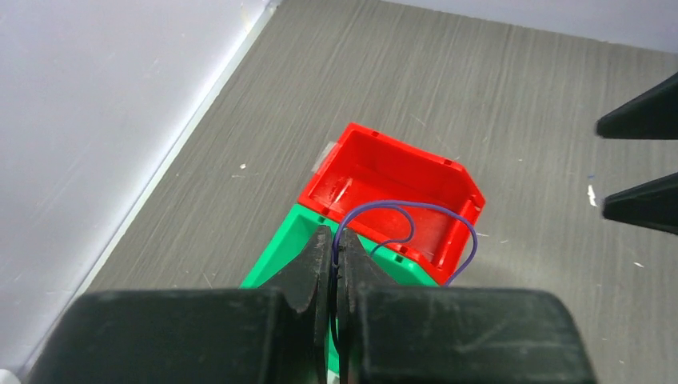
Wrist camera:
Input: Estimate the camera's range to the spot at pixel (416, 161). [centimeters] No need to be exact.
Output: 40
Input: Need depth of the spot at pixel (165, 42) from the camera. [centimeters] No need to be exact.
Output: 47
Input: Does the spot at pixel (237, 84) appear deeper in the image than the spot at pixel (568, 302)? Return a boolean.
Output: True
